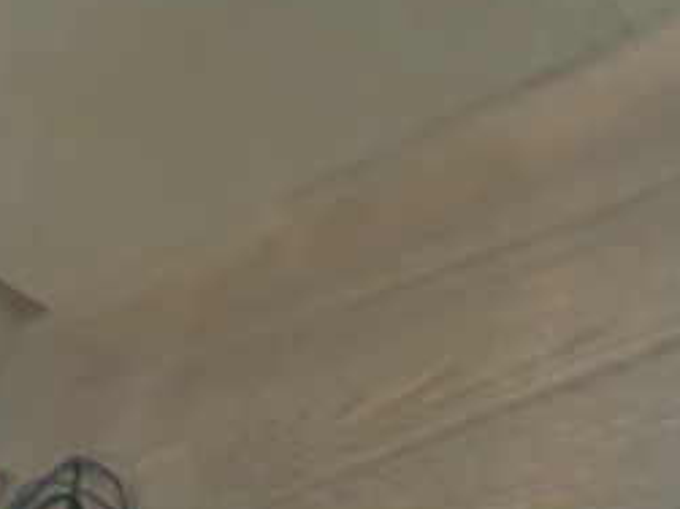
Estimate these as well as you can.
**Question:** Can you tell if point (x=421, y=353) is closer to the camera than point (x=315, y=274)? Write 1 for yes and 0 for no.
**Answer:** 1

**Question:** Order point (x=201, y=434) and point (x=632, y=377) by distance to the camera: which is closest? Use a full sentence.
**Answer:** Between point (x=201, y=434) and point (x=632, y=377), the one closer to the camera is point (x=632, y=377).

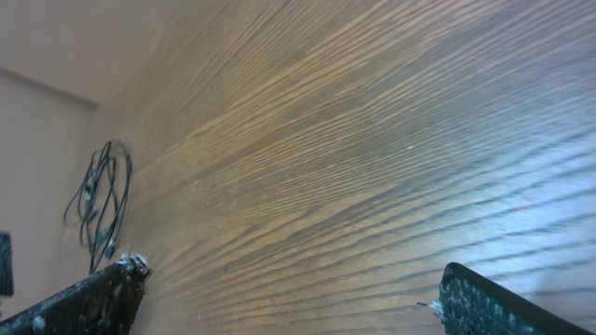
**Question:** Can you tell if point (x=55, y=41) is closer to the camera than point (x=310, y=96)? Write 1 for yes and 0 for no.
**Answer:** 0

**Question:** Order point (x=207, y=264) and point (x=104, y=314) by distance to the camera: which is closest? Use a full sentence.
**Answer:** Between point (x=207, y=264) and point (x=104, y=314), the one closer to the camera is point (x=104, y=314).

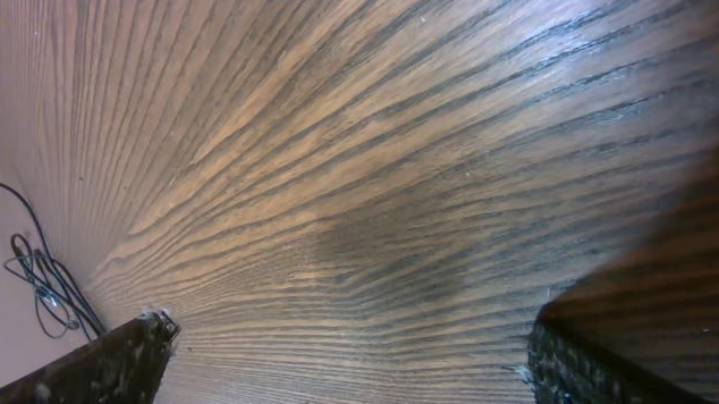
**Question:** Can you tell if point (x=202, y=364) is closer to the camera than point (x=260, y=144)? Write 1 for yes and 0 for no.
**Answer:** 0

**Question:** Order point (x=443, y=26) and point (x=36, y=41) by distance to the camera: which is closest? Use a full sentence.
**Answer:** Between point (x=443, y=26) and point (x=36, y=41), the one closer to the camera is point (x=443, y=26).

